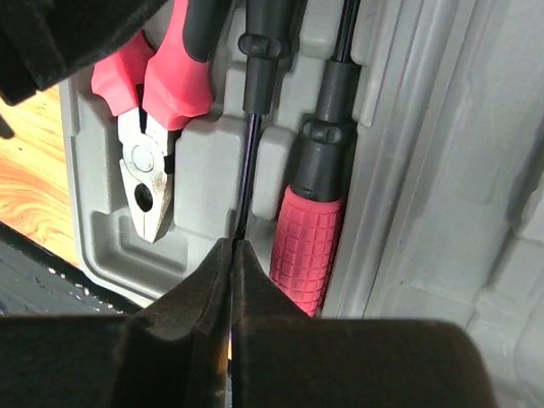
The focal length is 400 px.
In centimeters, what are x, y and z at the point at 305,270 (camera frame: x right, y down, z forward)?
(1.1, 2.3, 13.6)

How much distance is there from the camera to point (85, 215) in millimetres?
174

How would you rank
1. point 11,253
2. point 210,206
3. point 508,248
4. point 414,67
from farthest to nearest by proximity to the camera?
point 11,253 → point 210,206 → point 508,248 → point 414,67

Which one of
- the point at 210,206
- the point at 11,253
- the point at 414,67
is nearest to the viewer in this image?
the point at 414,67

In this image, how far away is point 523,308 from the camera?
13.4cm

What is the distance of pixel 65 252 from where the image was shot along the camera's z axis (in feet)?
0.73

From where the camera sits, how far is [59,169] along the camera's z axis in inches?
7.81

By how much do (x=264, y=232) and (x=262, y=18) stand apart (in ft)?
0.24

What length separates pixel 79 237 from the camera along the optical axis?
0.18m

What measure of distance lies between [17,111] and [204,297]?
169 millimetres

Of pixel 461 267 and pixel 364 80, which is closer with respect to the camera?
pixel 364 80

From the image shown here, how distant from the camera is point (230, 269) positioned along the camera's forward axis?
11.6 cm

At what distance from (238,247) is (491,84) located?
90 mm

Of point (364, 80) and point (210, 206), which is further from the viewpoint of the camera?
point (210, 206)

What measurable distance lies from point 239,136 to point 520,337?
4.64 inches

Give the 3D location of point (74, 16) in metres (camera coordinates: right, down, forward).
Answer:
(-0.033, -0.032, 0.064)

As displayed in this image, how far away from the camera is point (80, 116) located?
0.495 feet

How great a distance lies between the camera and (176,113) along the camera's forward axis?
13.4 cm

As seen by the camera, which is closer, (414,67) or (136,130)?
(414,67)

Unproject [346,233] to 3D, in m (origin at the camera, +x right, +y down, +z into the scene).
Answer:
(0.024, 0.009, 0.128)

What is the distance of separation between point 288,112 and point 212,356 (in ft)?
0.28

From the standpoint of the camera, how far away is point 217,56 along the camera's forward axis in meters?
0.13

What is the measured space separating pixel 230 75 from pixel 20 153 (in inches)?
5.65
